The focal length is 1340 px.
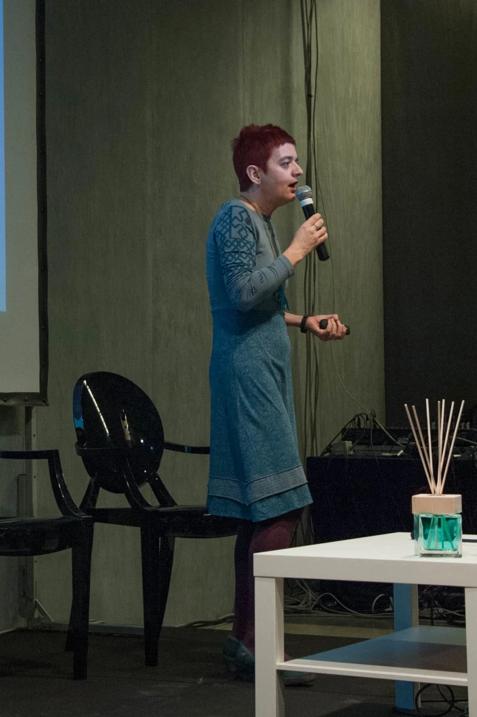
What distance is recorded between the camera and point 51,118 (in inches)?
198

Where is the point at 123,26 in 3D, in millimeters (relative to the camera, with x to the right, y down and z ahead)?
(-480, -1390, 5517)

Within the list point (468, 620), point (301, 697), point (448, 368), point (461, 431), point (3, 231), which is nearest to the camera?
point (468, 620)

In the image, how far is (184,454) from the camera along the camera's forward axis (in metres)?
5.97

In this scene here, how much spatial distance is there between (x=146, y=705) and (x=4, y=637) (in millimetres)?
1431

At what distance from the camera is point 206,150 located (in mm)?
6201

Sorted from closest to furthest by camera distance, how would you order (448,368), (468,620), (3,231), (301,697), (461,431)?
(468,620)
(301,697)
(3,231)
(461,431)
(448,368)

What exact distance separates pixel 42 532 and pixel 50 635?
1.24 m

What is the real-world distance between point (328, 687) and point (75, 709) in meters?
0.69

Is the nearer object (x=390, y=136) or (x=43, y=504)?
(x=43, y=504)

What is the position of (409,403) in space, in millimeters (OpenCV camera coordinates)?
(1009, 261, 7993)

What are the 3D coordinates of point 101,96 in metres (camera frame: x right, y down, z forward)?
(-0.56, -1.07, 5.37)

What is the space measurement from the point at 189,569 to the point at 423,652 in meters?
3.23

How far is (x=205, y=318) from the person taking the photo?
20.2 ft

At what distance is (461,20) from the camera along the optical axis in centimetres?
793

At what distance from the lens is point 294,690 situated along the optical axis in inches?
138

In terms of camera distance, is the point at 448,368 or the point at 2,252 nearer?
the point at 2,252

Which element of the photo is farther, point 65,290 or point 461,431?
point 461,431

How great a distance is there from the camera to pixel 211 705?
333cm

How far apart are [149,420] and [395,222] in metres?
3.86

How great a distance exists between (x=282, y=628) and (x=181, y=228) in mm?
3508

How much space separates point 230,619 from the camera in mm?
6138

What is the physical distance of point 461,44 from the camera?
794cm
